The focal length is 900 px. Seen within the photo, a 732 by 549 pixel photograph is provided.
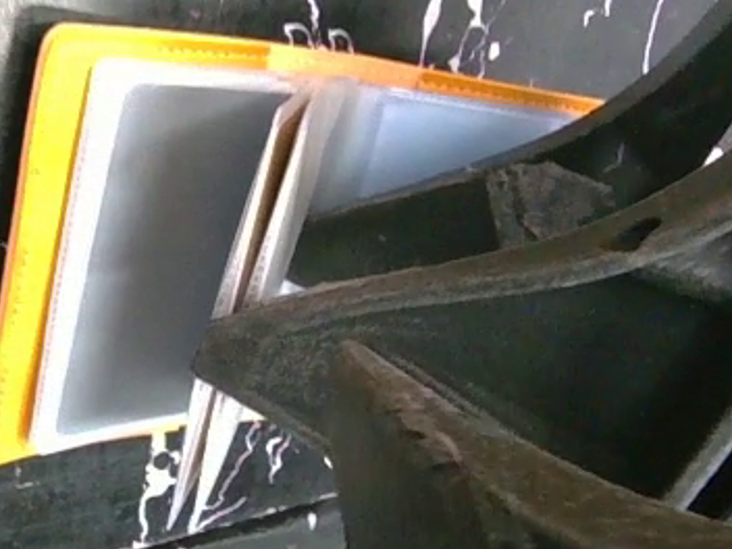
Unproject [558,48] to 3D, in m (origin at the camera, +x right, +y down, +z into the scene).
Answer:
(0.052, -0.064, 0.271)

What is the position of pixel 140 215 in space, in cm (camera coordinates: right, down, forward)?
(-5.1, -1.3, 19.7)

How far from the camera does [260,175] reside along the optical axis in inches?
8.26

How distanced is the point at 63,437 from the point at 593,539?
0.169 m

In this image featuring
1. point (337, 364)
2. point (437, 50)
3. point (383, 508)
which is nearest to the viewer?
point (383, 508)

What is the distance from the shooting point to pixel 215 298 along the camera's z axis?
0.223 metres

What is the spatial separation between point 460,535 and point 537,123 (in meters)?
0.180

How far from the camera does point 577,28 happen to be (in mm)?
272

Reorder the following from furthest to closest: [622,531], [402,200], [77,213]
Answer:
[402,200], [77,213], [622,531]

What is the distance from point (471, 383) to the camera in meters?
0.164

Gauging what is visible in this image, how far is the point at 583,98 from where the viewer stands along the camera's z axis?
27.1 centimetres

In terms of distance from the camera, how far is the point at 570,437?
0.535 ft

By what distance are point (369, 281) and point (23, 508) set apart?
0.389ft

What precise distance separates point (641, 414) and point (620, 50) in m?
0.159

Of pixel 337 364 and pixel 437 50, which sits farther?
pixel 437 50

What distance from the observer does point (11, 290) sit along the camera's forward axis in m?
0.187

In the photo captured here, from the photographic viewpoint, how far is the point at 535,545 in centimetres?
7.4

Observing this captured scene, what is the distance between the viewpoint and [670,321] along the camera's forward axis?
0.154 m

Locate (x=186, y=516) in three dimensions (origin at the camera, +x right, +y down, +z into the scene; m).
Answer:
(-0.052, 0.070, 0.259)

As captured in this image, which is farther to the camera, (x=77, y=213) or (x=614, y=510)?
(x=77, y=213)

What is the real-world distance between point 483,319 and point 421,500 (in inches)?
2.42

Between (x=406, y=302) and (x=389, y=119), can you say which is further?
(x=389, y=119)

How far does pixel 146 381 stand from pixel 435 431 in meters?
0.133
